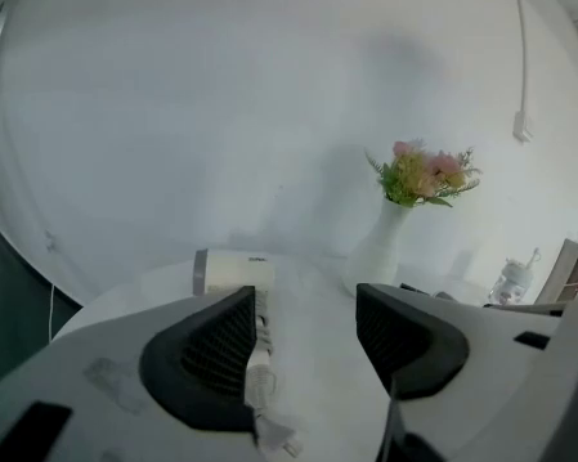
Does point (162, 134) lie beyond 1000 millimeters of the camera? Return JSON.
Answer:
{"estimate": false}
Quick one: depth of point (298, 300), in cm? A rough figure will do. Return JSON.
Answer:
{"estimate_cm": 34}
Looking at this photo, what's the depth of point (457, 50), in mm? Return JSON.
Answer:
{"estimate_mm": 279}
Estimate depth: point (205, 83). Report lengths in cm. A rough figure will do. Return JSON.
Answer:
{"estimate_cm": 36}
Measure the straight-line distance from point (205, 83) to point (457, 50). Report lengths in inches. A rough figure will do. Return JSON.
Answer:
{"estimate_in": 28}
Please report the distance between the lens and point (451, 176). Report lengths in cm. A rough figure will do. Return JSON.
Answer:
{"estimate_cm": 23}
